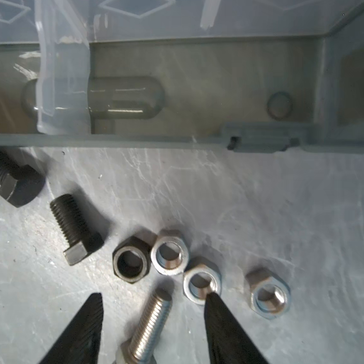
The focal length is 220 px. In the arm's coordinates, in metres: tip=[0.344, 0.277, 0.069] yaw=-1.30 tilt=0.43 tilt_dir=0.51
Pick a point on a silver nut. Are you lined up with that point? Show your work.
Silver nut: at (202, 280)
Spot straight below the gripper: (158, 264)
Offset right in the picture ≈ 0.028 m
Offset up in the picture ≈ -0.014 m
Picture right, in the arm's axes = (cos(yaw), sin(yaw)) = (cos(-1.30), sin(-1.30)) = (0.267, -0.964)
Picture up, in the arm's axes = (-sin(yaw), cos(yaw)) = (0.964, 0.267)
Move = offset right · picture right + offset up · picture up = 0.028 · (0.267, -0.964) + (-0.014) · (0.964, 0.267) = (-0.006, -0.031) m
New position = tip + move = (0.344, 0.277) + (-0.006, -0.031) = (0.338, 0.246) m
Length of the move = √((-0.006)² + (-0.031)²) = 0.032 m
Lined up (within 0.02 m)? 0.032 ≥ 0.02, so no
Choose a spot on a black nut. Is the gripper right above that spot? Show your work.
Black nut: at (131, 261)
Spot straight below the gripper: (158, 264)
Offset right in the picture ≈ -0.019 m
Offset up in the picture ≈ -0.003 m
Picture right, in the arm's axes = (cos(yaw), sin(yaw)) = (cos(-1.30), sin(-1.30)) = (0.267, -0.964)
Picture up, in the arm's axes = (-sin(yaw), cos(yaw)) = (0.964, 0.267)
Move = offset right · picture right + offset up · picture up = -0.019 · (0.267, -0.964) + (-0.003) · (0.964, 0.267) = (-0.008, 0.018) m
New position = tip + move = (0.344, 0.277) + (-0.008, 0.018) = (0.336, 0.295) m
Length of the move = √((-0.008)² + 0.018²) = 0.01970 m
Lined up (within 0.02 m)? 0.01970 < 0.02, so yes
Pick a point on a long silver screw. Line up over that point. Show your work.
Long silver screw: at (151, 324)
Spot straight below the gripper: (158, 264)
Offset right in the picture ≈ -0.005 m
Offset up in the picture ≈ -0.036 m
Picture right, in the arm's axes = (cos(yaw), sin(yaw)) = (cos(-1.30), sin(-1.30)) = (0.267, -0.964)
Picture up, in the arm's axes = (-sin(yaw), cos(yaw)) = (0.964, 0.267)
Move = offset right · picture right + offset up · picture up = -0.005 · (0.267, -0.964) + (-0.036) · (0.964, 0.267) = (-0.036, -0.005) m
New position = tip + move = (0.344, 0.277) + (-0.036, -0.005) = (0.308, 0.272) m
Length of the move = √((-0.036)² + (-0.005)²) = 0.036 m
Lined up already (within 0.02 m)? 0.036 ≥ 0.02, so no
